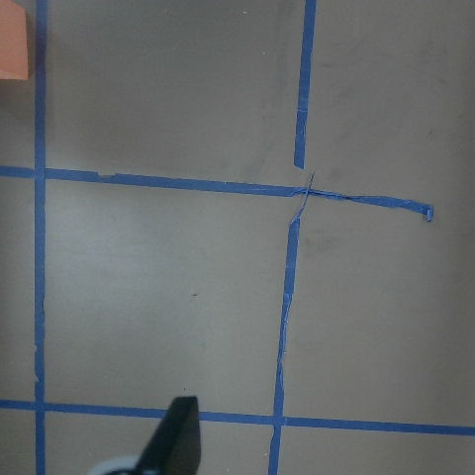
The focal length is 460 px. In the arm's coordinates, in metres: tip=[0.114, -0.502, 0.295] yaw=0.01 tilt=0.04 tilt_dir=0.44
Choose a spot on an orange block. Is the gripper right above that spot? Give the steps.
Orange block: at (4, 17)
Where the gripper would land: (305, 272)
Error right in the picture ≈ -0.249 m
Error up in the picture ≈ 0.230 m
Picture right, in the arm's axes = (cos(yaw), sin(yaw)) = (cos(0.01), sin(0.01)) = (1.000, 0.010)
Picture up, in the arm's axes = (-sin(yaw), cos(yaw)) = (-0.010, 1.000)
Move = error right × picture right + error up × picture up = -0.249 × (1.000, 0.010) + 0.230 × (-0.010, 1.000) = (-0.251, 0.228) m
New position = tip + move = (0.114, -0.502) + (-0.251, 0.228) = (-0.137, -0.274) m
Length of the move = √((-0.251)² + 0.228²) = 0.339 m
Lined up (within 0.02 m)? 0.339 ≥ 0.02, so no
